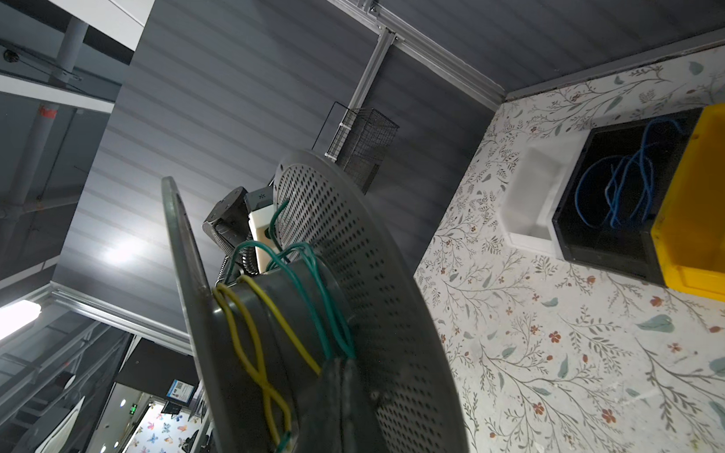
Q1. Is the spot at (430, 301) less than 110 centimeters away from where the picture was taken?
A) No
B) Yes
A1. B) Yes

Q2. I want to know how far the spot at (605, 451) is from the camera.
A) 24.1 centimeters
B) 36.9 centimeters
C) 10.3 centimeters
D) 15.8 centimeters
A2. B) 36.9 centimeters

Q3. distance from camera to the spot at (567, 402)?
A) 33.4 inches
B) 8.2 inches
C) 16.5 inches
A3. C) 16.5 inches

